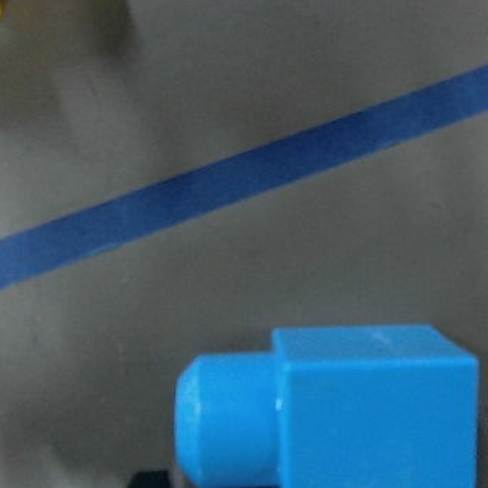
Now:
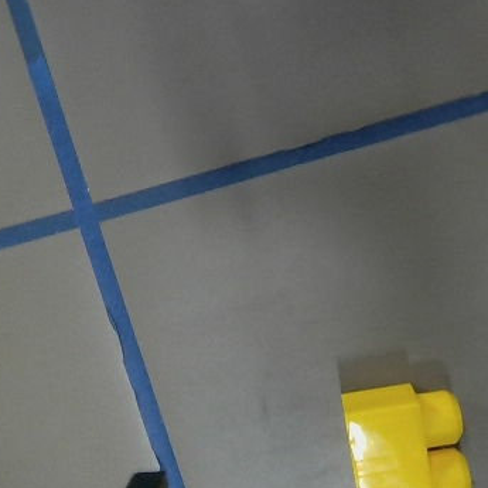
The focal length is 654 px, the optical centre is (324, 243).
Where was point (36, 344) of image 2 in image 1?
out of view
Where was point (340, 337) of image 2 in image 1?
out of view
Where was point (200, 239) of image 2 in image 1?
out of view
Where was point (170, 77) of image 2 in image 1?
out of view
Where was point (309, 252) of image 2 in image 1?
out of view
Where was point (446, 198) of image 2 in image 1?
out of view
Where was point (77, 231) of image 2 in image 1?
out of view
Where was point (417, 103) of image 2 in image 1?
out of view
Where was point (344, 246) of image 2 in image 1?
out of view
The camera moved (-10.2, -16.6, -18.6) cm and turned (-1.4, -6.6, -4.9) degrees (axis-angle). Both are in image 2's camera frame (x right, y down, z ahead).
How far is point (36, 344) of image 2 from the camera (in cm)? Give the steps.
In image 1: out of view, so can't triangulate
Depth by eye ≈ 31.4 cm
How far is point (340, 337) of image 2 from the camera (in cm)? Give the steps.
In image 1: out of view, so can't triangulate
Depth by eye ≈ 31.6 cm
